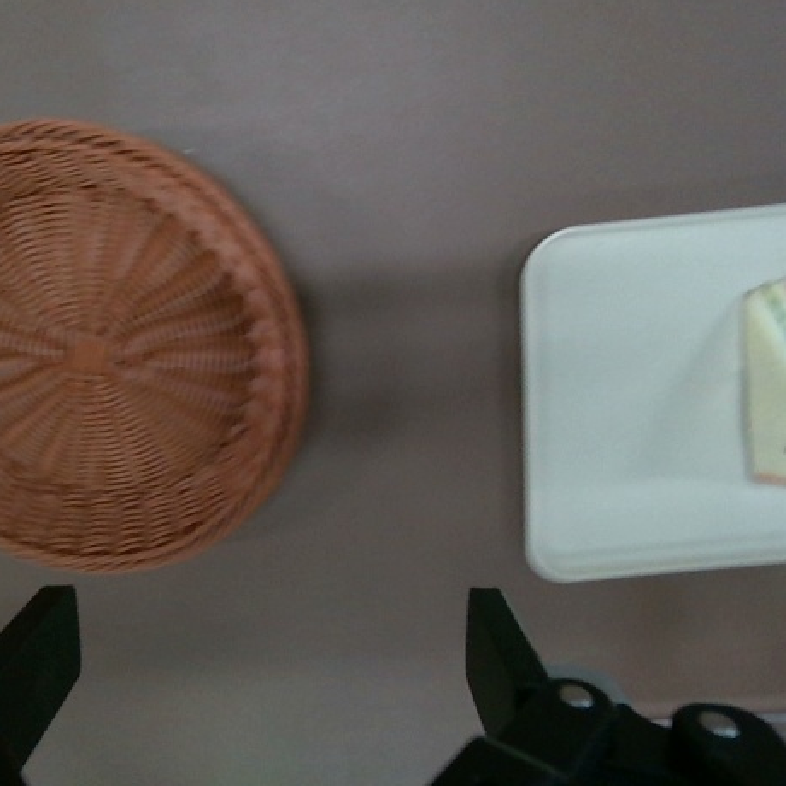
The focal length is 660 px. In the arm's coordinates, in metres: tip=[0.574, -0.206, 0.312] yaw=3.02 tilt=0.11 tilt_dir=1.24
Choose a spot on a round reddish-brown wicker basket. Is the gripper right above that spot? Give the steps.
Round reddish-brown wicker basket: at (74, 332)
Spot straight below the gripper: (317, 338)
Gap right in the picture ≈ -0.164 m
Gap up in the picture ≈ 0.008 m
Picture right, in the arm's axes = (cos(yaw), sin(yaw)) = (cos(3.02), sin(3.02)) = (-0.993, 0.121)
Picture up, in the arm's axes = (-sin(yaw), cos(yaw)) = (-0.121, -0.993)
Move = gap right * picture right + gap up * picture up = -0.164 * (-0.993, 0.121) + 0.008 * (-0.121, -0.993) = (0.162, -0.028) m
Target = tip + move = (0.574, -0.206) + (0.162, -0.028) = (0.736, -0.234) m
Length of the move = sqrt(0.162^2 + (-0.028)^2) = 0.164 m
Lined up (within 0.02 m)? 0.164 >= 0.02, so no
